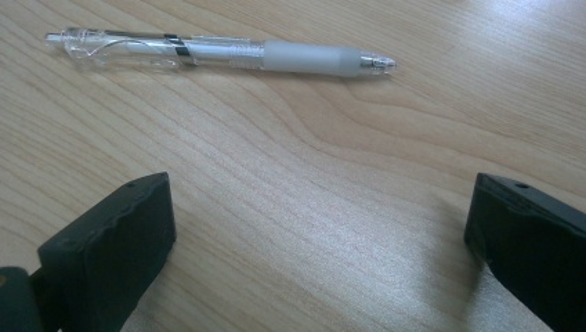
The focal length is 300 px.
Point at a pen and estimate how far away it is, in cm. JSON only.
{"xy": [220, 53], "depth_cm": 12.3}
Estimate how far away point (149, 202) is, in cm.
7.2
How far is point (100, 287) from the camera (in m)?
0.056
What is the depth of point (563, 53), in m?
0.134
